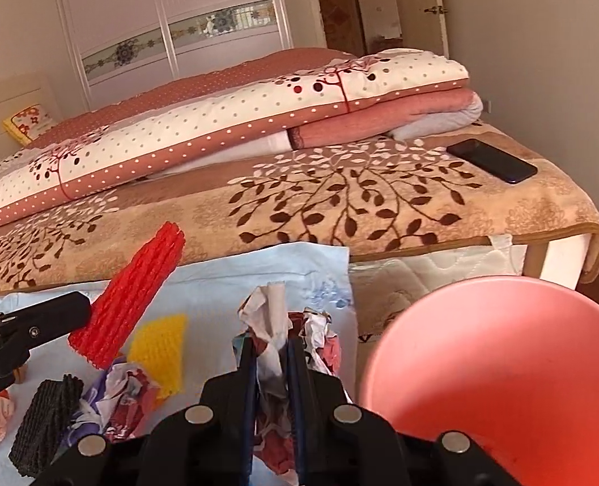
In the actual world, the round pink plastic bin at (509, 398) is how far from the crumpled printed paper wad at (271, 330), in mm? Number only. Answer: 319
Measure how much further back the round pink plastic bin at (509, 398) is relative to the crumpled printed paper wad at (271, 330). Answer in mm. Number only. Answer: 172
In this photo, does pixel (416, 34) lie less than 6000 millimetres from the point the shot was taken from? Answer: yes
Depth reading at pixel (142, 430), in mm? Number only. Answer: 208
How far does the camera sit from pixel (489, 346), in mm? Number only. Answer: 285
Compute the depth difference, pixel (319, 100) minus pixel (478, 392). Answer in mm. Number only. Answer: 252
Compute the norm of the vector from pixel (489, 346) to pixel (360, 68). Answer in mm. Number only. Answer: 498
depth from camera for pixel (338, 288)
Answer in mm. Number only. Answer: 339
